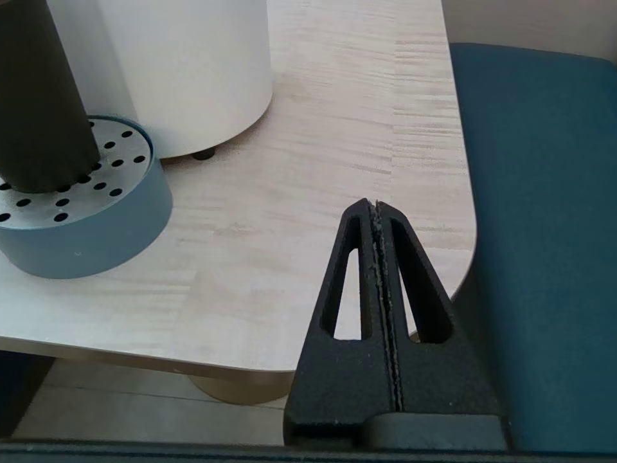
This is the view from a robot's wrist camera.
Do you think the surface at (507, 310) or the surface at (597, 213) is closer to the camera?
The surface at (507, 310).
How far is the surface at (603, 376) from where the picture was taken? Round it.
51 centimetres.
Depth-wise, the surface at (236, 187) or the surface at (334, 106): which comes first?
The surface at (236, 187).
